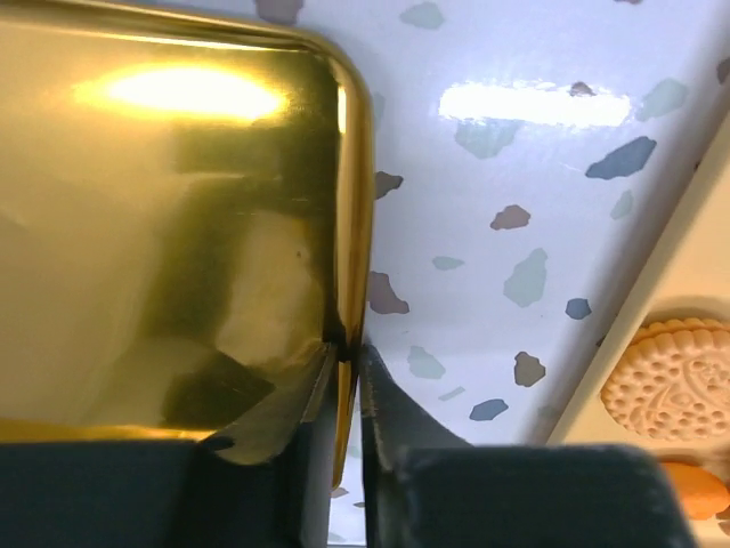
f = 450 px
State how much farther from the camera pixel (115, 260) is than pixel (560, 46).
Pixel (115, 260) is farther by 2.9 cm.
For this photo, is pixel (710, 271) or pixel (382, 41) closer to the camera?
Pixel (382, 41) is nearer.
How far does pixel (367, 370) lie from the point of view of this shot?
11.4 cm or so.
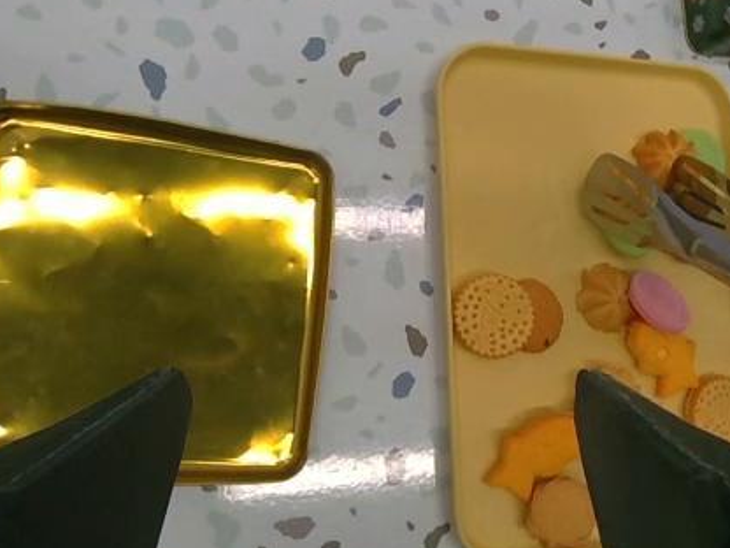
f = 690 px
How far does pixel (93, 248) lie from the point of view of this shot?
34.8 cm or so.
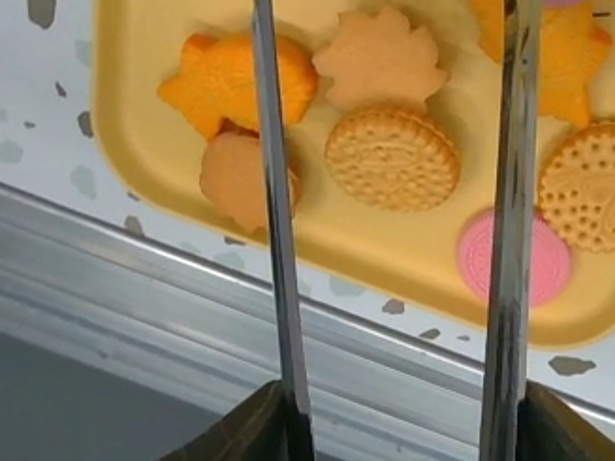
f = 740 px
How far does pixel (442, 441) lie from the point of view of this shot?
34.9 cm or so.
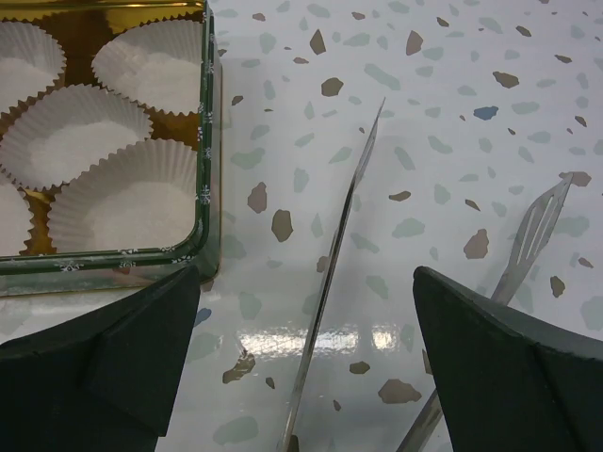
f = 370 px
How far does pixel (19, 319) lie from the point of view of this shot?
19.0 cm or so.
